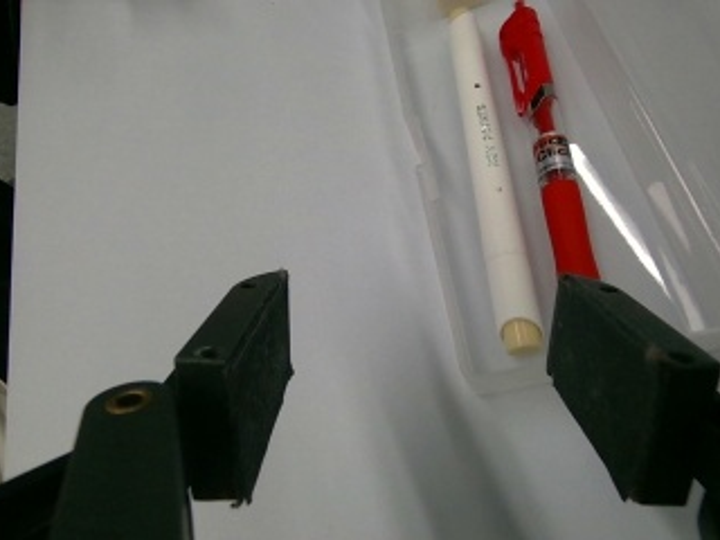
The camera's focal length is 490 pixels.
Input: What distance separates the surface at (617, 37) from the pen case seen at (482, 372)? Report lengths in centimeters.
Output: 14.3 cm
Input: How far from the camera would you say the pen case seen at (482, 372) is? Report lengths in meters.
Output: 0.143 m
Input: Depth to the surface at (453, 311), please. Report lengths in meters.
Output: 0.153 m
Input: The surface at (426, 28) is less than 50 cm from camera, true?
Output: yes
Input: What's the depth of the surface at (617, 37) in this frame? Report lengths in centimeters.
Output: 18.5 cm
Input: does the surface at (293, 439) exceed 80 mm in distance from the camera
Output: yes
